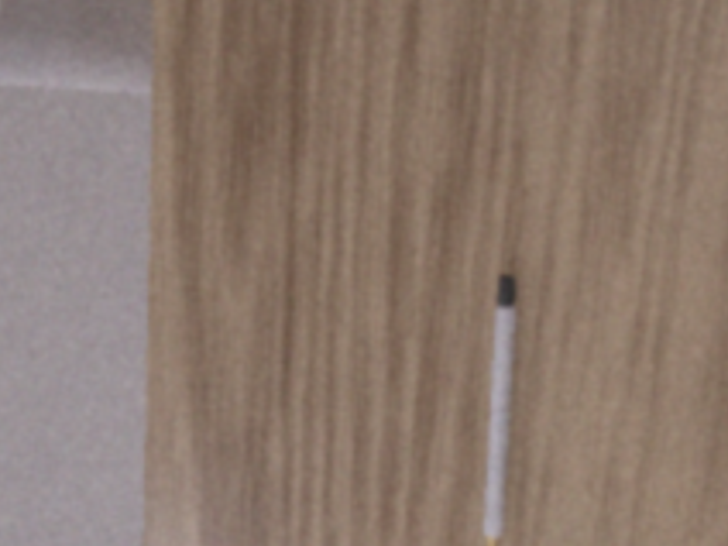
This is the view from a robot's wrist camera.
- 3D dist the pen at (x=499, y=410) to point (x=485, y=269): 0.067 m
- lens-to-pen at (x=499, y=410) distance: 0.427 m
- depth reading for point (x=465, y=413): 0.440 m
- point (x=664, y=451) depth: 0.422 m
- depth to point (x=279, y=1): 0.426 m
